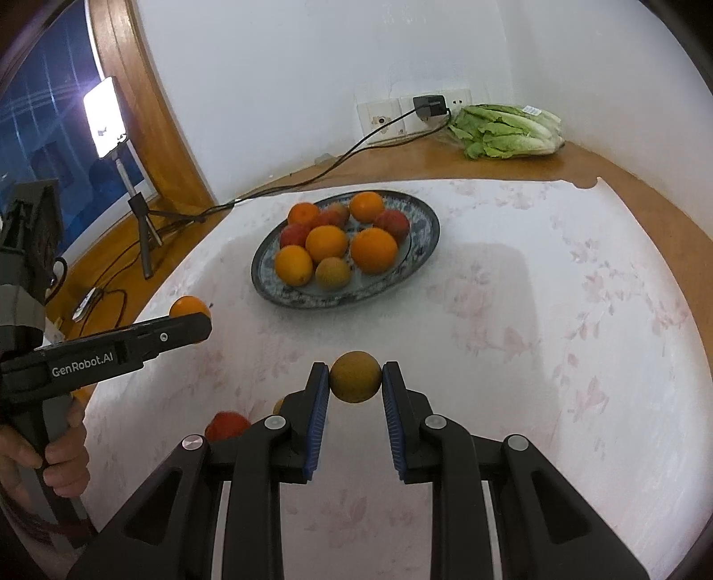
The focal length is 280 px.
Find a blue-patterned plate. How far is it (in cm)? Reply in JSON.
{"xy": [417, 248], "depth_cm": 22.2}
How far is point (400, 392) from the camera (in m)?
0.094
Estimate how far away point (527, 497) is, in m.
0.043
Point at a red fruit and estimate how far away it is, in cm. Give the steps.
Pixel: (392, 220)
Opposite edges: (380, 213), (408, 233)
Size in pixels = √((408 - 380)² + (233 - 213)²) = 34 px
Physical size ≈ 2.9 cm
Distance from the camera = focal length × physical size / size in pixels = 280 × 2.9 / 34 = 23.9 cm
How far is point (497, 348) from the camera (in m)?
0.154
